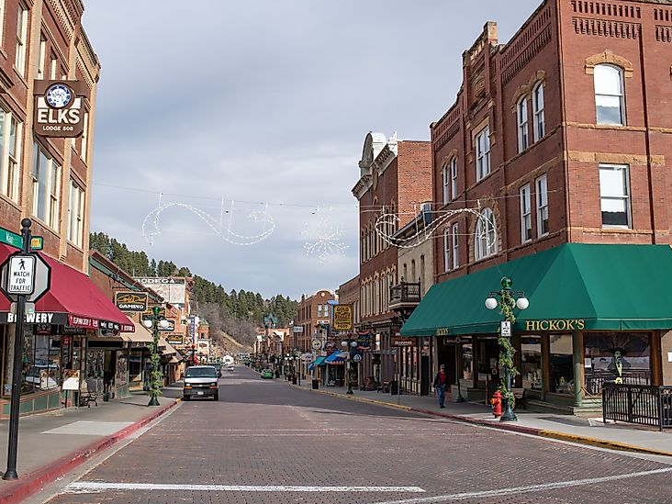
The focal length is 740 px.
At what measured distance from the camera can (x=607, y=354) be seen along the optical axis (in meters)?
23.6

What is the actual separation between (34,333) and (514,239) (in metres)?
17.3

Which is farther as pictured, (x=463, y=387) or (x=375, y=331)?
(x=375, y=331)

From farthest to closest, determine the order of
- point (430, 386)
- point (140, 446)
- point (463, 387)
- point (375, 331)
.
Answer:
point (375, 331) > point (430, 386) > point (463, 387) > point (140, 446)

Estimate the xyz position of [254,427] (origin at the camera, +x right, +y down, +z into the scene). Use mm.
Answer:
(-2363, 5101, 21342)

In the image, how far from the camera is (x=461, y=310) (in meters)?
29.3

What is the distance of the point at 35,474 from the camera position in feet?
34.9

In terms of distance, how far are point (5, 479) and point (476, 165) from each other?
2651 centimetres

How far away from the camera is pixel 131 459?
1383cm

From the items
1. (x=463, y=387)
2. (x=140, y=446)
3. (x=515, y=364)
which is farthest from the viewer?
(x=463, y=387)

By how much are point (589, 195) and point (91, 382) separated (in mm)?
19975

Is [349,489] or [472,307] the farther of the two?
[472,307]

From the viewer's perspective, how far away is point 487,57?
3122cm

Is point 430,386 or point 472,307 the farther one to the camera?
point 430,386

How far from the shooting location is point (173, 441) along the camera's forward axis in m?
17.3

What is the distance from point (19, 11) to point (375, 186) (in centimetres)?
3684

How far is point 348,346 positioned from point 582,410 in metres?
32.0

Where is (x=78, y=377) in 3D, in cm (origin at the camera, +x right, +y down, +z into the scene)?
(-908, 444, 2572)

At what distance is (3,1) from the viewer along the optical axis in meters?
18.3

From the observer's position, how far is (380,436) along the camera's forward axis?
60.6 ft

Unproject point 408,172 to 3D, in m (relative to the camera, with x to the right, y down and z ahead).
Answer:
(4.74, -5.26, 48.60)

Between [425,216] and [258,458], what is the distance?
26.3 m

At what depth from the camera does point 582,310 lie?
21299 mm
